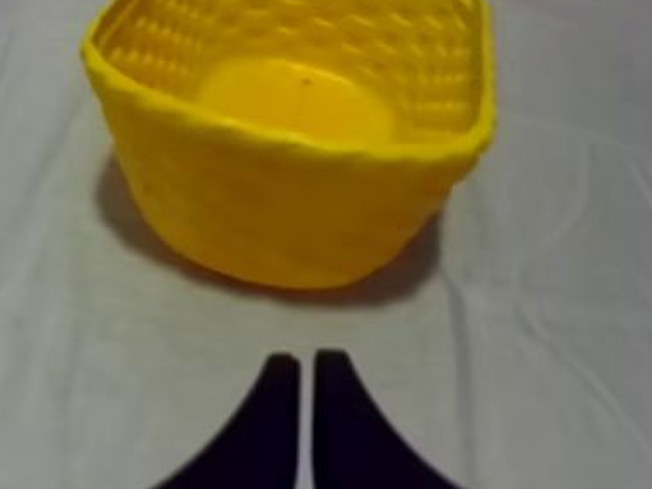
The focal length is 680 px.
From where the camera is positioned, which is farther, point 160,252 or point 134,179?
point 160,252

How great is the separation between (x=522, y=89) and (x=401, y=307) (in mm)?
252

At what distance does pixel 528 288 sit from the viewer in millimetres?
362

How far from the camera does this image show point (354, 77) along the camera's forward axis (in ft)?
1.45

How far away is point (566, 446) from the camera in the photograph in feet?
0.98

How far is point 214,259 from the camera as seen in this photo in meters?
0.31

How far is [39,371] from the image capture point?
26.8cm

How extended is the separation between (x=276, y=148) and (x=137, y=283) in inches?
4.43

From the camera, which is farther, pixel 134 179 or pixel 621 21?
pixel 621 21

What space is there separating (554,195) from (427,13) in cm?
14.2

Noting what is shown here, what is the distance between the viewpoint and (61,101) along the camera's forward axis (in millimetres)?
382

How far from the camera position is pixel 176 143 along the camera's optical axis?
25.2 cm

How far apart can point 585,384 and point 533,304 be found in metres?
0.05

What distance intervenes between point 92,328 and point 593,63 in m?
0.48

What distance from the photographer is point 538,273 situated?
0.37 m

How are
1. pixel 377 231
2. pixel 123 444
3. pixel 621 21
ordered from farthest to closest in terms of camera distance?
pixel 621 21
pixel 377 231
pixel 123 444

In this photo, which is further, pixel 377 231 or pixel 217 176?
pixel 377 231

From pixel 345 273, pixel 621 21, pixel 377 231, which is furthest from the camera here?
pixel 621 21

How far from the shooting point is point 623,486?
28.9 cm

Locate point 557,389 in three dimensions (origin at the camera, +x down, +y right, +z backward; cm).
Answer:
(7.3, 11.6, -32.0)

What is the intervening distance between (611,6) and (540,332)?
0.42 meters

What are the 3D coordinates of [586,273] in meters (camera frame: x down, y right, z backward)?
(0.017, 0.155, -0.380)

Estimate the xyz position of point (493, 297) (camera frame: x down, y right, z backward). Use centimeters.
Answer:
(2.8, 8.9, -35.2)
